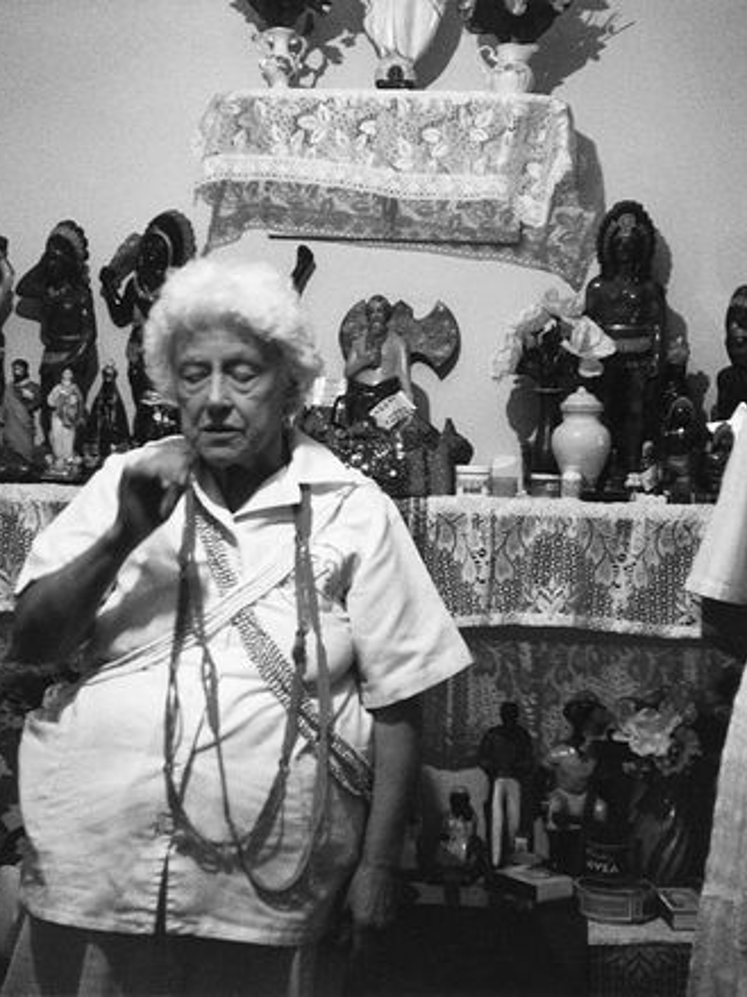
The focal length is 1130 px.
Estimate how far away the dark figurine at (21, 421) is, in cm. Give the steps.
Endpoints: (17, 358), (27, 469)
Physical span ≈ 24.3 cm
Apparent span = √((27 − 17)² + (469 − 358)²) = 111 px
Distance from the camera = focal length × physical span ÷ apparent span = 1130 × 24.3 ÷ 111 = 247.4 cm
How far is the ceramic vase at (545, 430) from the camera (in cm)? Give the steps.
Endpoints: (550, 387), (539, 472)
Physical span ≈ 18.9 cm
Apparent span = √((550 − 539)² + (472 − 387)²) = 86 px
Distance from the camera = focal length × physical span ÷ apparent span = 1130 × 18.9 ÷ 86 = 248.3 cm
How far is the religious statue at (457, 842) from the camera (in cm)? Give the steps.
Endpoints: (454, 788), (461, 885)
Physical span ≈ 19.3 cm
Apparent span = √((461 − 454)² + (885 − 788)²) = 97 px
Distance from the camera = focal length × physical span ÷ apparent span = 1130 × 19.3 ÷ 97 = 224.8 cm
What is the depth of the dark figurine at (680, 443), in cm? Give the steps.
Endpoints: (688, 397), (677, 503)
Physical span ≈ 22.0 cm
Apparent span = √((688 − 677)² + (503 − 397)²) = 107 px
Distance from the camera = focal length × physical span ÷ apparent span = 1130 × 22.0 ÷ 107 = 232.3 cm
